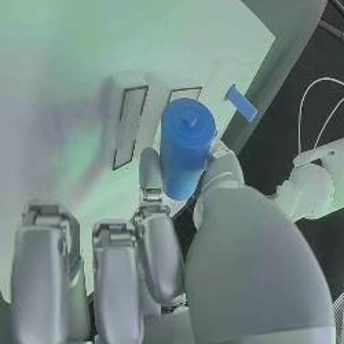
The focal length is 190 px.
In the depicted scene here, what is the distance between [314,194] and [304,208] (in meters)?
0.03

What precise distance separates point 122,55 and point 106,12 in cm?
2.4

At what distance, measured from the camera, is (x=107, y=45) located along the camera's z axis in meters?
0.09

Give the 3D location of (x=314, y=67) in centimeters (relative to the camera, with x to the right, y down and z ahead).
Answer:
(49.3, -31.7, 51.4)

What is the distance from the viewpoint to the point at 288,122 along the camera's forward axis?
24.61 inches

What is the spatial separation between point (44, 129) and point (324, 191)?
0.38 m

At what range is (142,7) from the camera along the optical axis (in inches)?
3.48

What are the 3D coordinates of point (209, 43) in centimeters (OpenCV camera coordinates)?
(3.1, -9.1, 15.0)

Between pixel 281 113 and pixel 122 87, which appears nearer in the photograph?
pixel 122 87

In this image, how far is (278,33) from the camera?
253mm

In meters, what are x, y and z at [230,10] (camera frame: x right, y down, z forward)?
(0.048, -0.116, 0.140)

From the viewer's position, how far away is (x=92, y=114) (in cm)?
10.8

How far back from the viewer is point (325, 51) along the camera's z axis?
0.47 meters

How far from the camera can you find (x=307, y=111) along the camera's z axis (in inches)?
22.53

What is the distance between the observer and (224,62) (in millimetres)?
189

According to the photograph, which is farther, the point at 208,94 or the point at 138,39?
the point at 208,94

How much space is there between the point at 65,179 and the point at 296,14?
1.324ft

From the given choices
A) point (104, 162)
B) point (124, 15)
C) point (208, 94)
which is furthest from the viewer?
point (208, 94)

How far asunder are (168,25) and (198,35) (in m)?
0.04

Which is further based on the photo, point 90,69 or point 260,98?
point 260,98

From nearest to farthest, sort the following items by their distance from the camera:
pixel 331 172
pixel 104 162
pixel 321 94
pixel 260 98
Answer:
pixel 104 162 → pixel 331 172 → pixel 260 98 → pixel 321 94

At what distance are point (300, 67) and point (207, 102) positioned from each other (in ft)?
1.91

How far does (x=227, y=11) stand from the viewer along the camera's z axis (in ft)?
0.45
